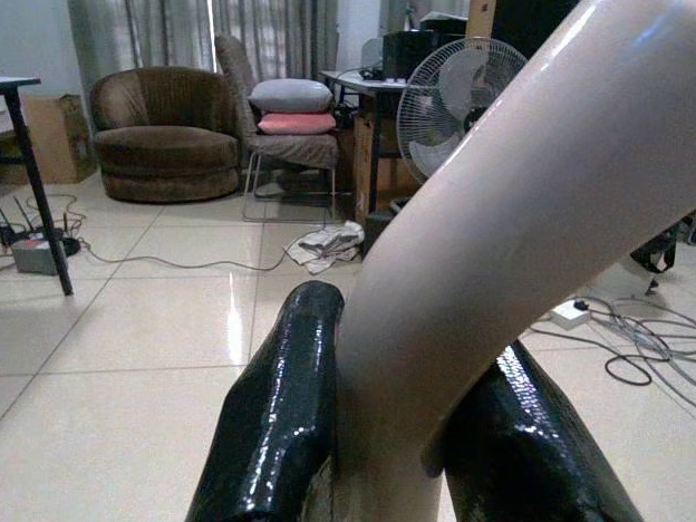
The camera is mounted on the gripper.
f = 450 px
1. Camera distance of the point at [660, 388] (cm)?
approx. 111.5 cm
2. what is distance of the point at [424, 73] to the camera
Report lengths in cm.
approx. 119.6 cm
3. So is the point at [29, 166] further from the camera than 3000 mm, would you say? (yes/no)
no
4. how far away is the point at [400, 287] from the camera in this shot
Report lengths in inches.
approx. 2.4 in
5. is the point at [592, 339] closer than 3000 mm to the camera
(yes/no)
yes
